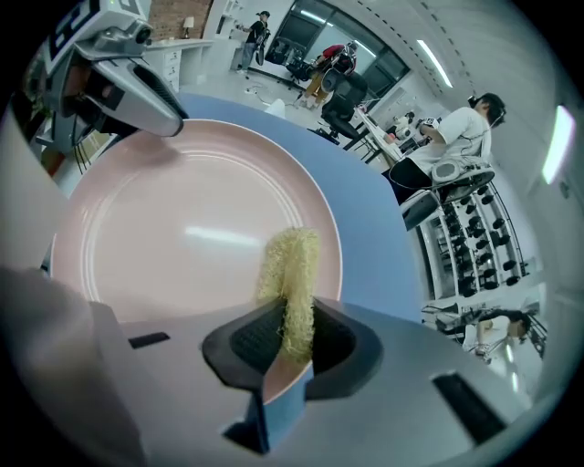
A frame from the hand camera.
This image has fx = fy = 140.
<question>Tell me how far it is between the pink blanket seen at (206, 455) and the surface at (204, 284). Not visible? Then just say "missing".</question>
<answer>missing</answer>
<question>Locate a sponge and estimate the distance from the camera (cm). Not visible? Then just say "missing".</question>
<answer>(293, 269), 10.8 cm</answer>
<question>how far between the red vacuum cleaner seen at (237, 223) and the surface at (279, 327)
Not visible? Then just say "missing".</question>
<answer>missing</answer>
